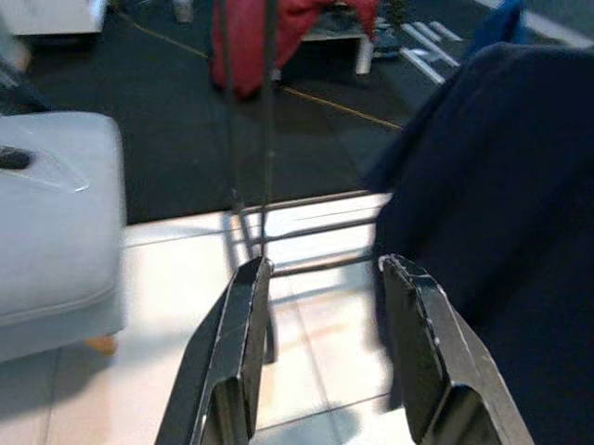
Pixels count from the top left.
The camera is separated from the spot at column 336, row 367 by 81.9 cm.
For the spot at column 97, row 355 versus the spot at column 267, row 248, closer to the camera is the spot at column 97, row 355.
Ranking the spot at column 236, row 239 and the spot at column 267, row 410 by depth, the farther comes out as the spot at column 236, row 239.
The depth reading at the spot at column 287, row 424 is 73.8 cm.
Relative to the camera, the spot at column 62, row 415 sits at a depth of 73.7 cm.
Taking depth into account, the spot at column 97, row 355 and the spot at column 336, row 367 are 52.7 cm apart.
